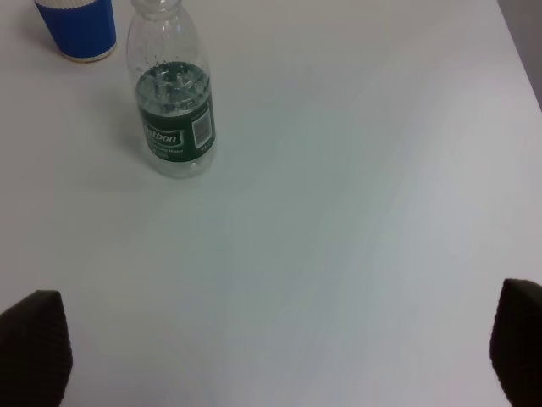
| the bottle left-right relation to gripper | left |
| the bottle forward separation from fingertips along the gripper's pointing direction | 272 mm |
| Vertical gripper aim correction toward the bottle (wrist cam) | up |
